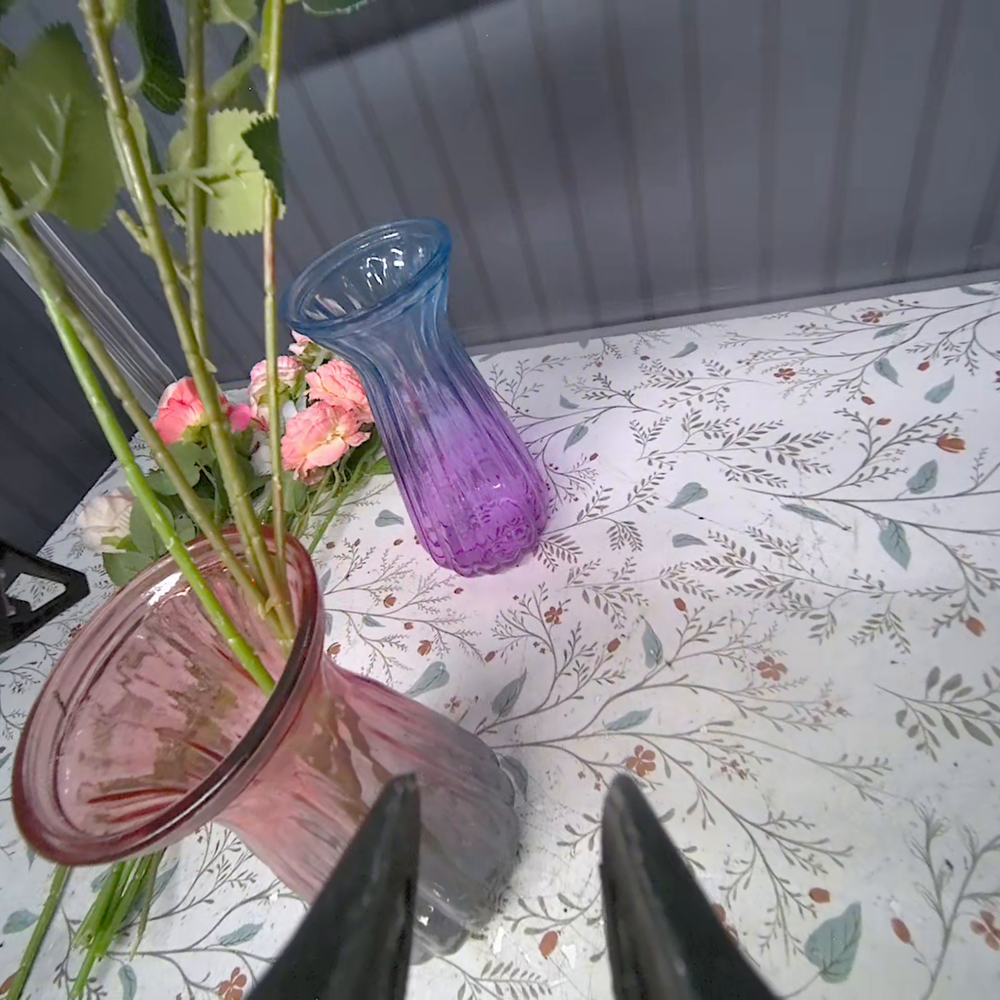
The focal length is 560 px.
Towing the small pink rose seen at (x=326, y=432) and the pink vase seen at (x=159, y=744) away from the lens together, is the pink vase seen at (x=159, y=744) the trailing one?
yes
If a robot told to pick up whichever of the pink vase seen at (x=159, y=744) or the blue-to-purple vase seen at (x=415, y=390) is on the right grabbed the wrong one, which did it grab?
the pink vase
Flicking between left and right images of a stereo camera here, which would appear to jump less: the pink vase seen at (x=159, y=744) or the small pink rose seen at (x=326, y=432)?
the small pink rose
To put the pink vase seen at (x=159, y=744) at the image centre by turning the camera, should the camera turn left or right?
left
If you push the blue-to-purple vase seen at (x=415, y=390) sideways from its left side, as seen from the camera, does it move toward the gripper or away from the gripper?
toward the gripper
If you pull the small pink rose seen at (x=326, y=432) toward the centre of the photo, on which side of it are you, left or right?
right
